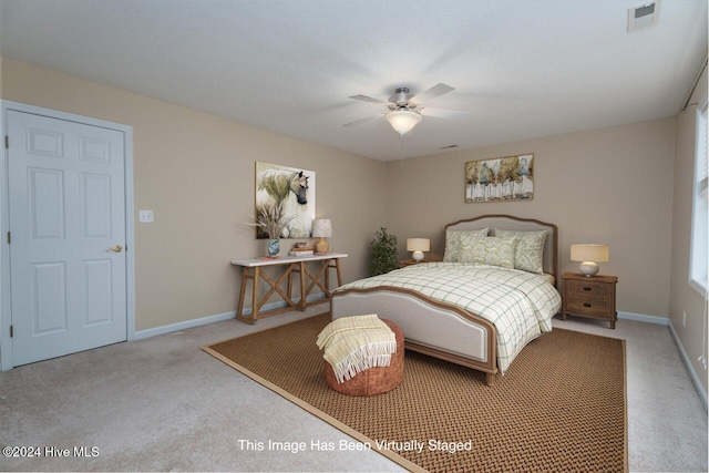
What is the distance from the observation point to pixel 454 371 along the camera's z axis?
2578 mm

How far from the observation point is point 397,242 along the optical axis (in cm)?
614

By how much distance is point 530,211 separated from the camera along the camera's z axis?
4664 millimetres

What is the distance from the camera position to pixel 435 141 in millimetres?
4758

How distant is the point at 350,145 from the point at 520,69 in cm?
285

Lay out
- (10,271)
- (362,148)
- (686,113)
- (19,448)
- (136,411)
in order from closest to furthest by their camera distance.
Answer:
1. (19,448)
2. (136,411)
3. (10,271)
4. (686,113)
5. (362,148)

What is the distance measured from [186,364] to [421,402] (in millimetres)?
1884

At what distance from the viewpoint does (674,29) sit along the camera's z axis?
2059mm

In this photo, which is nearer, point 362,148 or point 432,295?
point 432,295

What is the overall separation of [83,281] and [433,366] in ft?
10.3

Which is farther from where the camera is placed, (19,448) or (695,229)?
(695,229)

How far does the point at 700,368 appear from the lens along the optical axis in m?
2.24

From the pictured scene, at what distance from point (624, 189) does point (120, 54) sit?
5274mm

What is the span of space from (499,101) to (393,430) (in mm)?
3041

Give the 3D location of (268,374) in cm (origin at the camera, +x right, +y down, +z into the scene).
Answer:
(-65, 106, 254)

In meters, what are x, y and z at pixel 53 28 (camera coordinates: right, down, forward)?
(-1.95, -1.35, 2.16)

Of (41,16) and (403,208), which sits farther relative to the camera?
(403,208)

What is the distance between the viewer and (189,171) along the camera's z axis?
11.9 ft

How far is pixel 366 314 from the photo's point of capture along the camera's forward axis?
3.04 m

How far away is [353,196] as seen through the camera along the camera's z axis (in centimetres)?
566

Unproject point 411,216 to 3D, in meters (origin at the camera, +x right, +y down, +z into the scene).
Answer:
(1.02, -0.36, 5.93)

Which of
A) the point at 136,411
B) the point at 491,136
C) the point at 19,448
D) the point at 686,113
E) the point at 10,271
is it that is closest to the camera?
the point at 19,448

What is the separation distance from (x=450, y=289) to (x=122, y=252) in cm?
305
